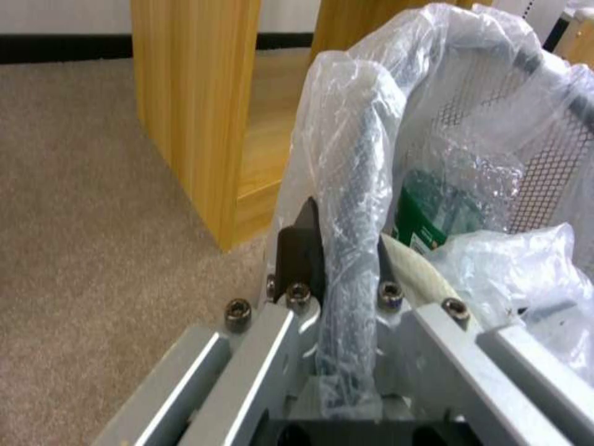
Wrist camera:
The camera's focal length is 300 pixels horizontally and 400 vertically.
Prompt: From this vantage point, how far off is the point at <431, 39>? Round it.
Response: 14 centimeters

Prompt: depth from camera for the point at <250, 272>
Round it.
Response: 54 centimeters

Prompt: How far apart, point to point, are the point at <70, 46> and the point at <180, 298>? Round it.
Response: 65 centimeters

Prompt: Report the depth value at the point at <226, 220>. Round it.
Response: 52 centimeters

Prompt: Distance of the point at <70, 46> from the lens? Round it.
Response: 76 centimeters

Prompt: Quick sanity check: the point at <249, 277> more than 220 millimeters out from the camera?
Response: yes

